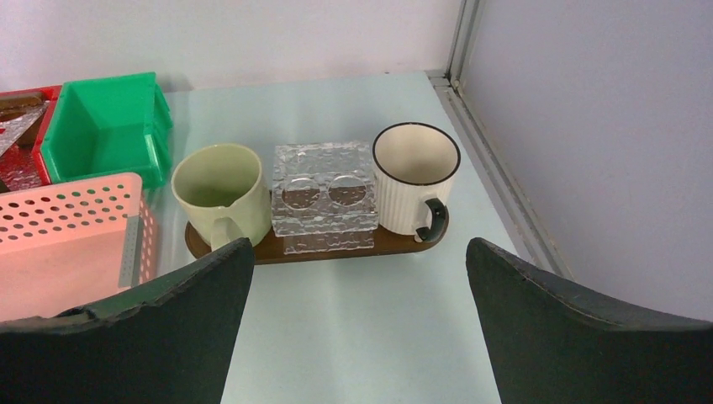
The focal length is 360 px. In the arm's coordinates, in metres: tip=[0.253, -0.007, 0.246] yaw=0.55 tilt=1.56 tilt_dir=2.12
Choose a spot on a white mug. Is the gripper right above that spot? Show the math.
White mug: pixel (417, 153)
Where the gripper would land: (363, 384)
Error right in the picture ~ 0.062 m
Error up in the picture ~ 0.213 m
Picture right, in the arm's axes = (cos(yaw), sin(yaw)) = (cos(0.55), sin(0.55)) = (0.853, 0.523)
Picture up, in the arm's axes = (-sin(yaw), cos(yaw)) = (-0.523, 0.853)
Move = error right * picture right + error up * picture up = 0.062 * (0.853, 0.523) + 0.213 * (-0.523, 0.853) = (-0.059, 0.214) m
New position = tip + move = (0.253, -0.007) + (-0.059, 0.214) = (0.194, 0.207) m
Distance to move = sqrt((-0.059)**2 + 0.214**2) = 0.222 m
Lined up (within 0.02 m)? 0.222 >= 0.02, so no
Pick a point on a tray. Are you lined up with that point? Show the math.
Tray: pixel (392, 243)
Where the gripper would land: (363, 384)
Error right in the picture ~ 0.034 m
Error up in the picture ~ 0.139 m
Picture right, in the arm's axes = (cos(yaw), sin(yaw)) = (cos(0.55), sin(0.55)) = (0.853, 0.523)
Picture up, in the arm's axes = (-sin(yaw), cos(yaw)) = (-0.523, 0.853)
Move = error right * picture right + error up * picture up = 0.034 * (0.853, 0.523) + 0.139 * (-0.523, 0.853) = (-0.044, 0.136) m
New position = tip + move = (0.253, -0.007) + (-0.044, 0.136) = (0.209, 0.129) m
Distance to move = sqrt((-0.044)**2 + 0.136**2) = 0.143 m
Lined up (within 0.02 m)? 0.143 >= 0.02, so no
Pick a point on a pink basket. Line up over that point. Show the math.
Pink basket: pixel (72, 235)
Where the gripper would land: (363, 384)
Error right in the picture ~ -0.346 m
Error up in the picture ~ 0.156 m
Picture right, in the arm's axes = (cos(yaw), sin(yaw)) = (cos(0.55), sin(0.55)) = (0.853, 0.523)
Picture up, in the arm's axes = (-sin(yaw), cos(yaw)) = (-0.523, 0.853)
Move = error right * picture right + error up * picture up = -0.346 * (0.853, 0.523) + 0.156 * (-0.523, 0.853) = (-0.377, -0.048) m
New position = tip + move = (0.253, -0.007) + (-0.377, -0.048) = (-0.124, -0.055) m
Distance to move = sqrt((-0.377)**2 + (-0.048)**2) = 0.380 m
Lined up before the move (within 0.02 m)? 0.380 >= 0.02, so no
